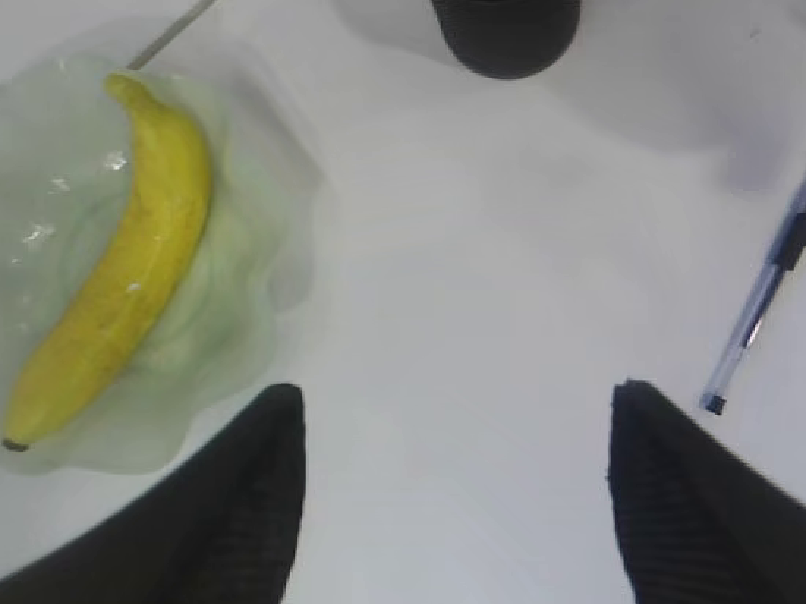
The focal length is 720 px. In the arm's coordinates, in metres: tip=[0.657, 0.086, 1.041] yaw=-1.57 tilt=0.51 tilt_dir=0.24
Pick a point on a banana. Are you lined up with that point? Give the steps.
Banana: at (131, 285)
Spot straight below the gripper: (519, 362)
Error right in the image ≈ -0.202 m
Error up in the image ≈ 0.040 m
Image right, in the arm's axes = (cos(yaw), sin(yaw)) = (cos(-1.57), sin(-1.57)) = (0.001, -1.000)
Image up, in the arm's axes = (-sin(yaw), cos(yaw)) = (1.000, 0.001)
Move = error right × image right + error up × image up = -0.202 × (0.001, -1.000) + 0.040 × (1.000, 0.001) = (0.040, 0.202) m
New position = tip + move = (0.657, 0.086) + (0.040, 0.202) = (0.697, 0.288) m
Length of the move = √(0.040² + 0.202²) = 0.206 m
Lined up (within 0.02 m)? 0.206 ≥ 0.02, so no
